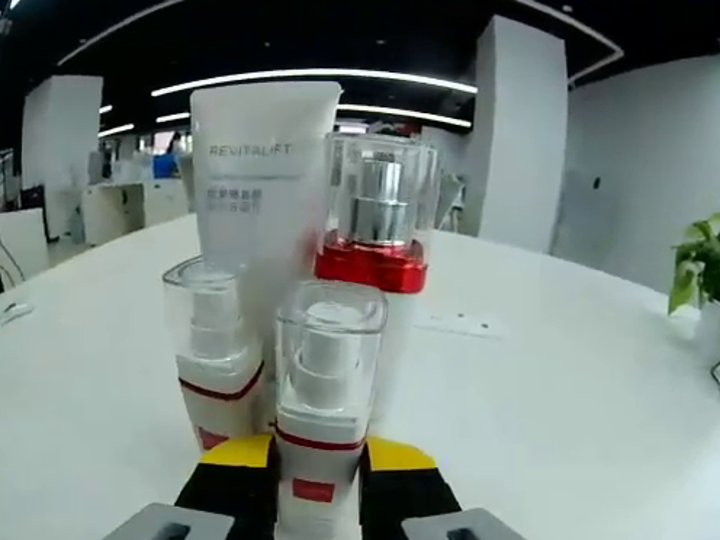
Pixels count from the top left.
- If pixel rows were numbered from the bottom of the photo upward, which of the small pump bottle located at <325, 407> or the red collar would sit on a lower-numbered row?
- the small pump bottle
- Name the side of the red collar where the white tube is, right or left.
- left
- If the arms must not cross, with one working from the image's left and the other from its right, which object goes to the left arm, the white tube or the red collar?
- the white tube
